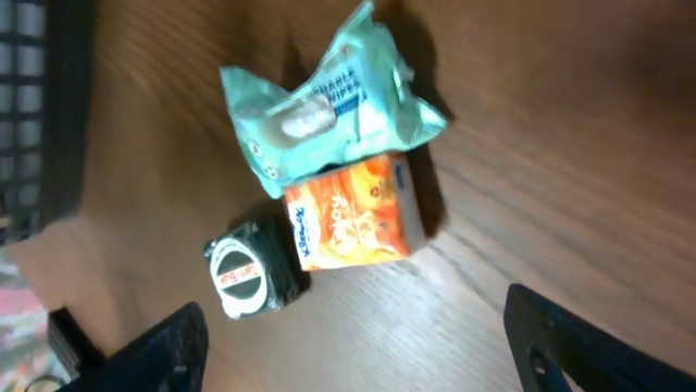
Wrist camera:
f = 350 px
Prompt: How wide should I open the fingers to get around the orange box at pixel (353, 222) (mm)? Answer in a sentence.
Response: The true width of the orange box at pixel (353, 222) is 53 millimeters.

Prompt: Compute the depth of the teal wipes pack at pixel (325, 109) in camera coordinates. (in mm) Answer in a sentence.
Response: Relative to the camera, the teal wipes pack at pixel (325, 109) sits at a depth of 181 millimeters.

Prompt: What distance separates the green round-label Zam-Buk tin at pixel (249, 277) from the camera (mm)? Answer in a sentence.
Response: The green round-label Zam-Buk tin at pixel (249, 277) lies at roughly 246 millimeters from the camera.

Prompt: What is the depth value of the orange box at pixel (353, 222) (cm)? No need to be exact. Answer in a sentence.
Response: The estimated depth of the orange box at pixel (353, 222) from the camera is 19 centimeters.

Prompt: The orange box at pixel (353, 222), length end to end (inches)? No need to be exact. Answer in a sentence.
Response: A ruler laid along the orange box at pixel (353, 222) would read about 3 inches.

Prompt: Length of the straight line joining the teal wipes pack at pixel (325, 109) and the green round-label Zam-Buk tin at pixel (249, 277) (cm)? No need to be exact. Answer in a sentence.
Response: Between the teal wipes pack at pixel (325, 109) and the green round-label Zam-Buk tin at pixel (249, 277), the distance is 13 centimeters.

